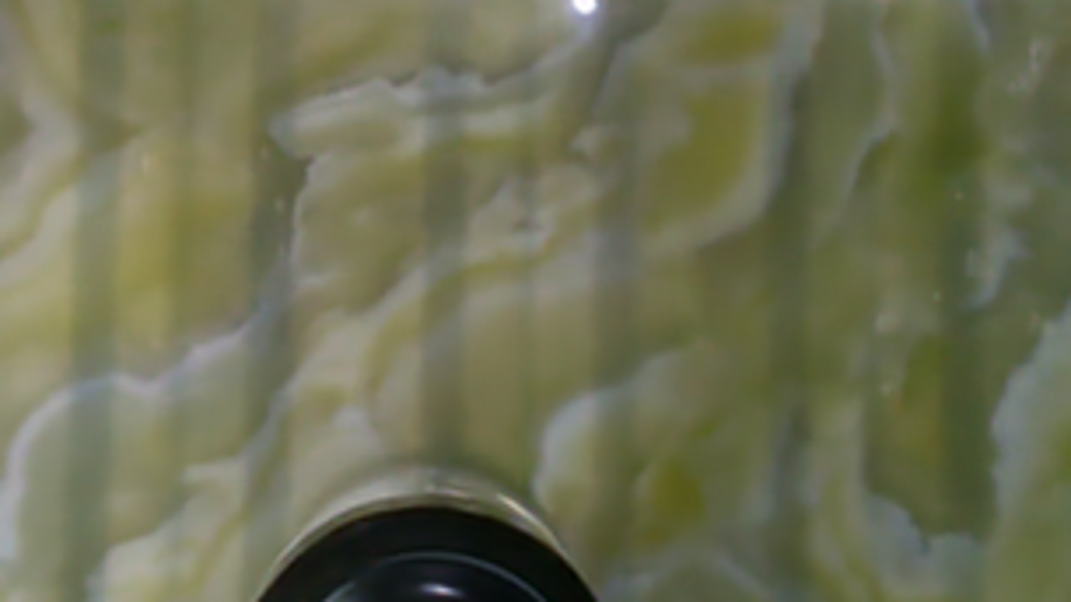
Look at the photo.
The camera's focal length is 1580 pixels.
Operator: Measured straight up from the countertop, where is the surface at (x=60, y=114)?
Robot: It's 0.0 cm up.
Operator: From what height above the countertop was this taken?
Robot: The camera is at 35.9 cm.
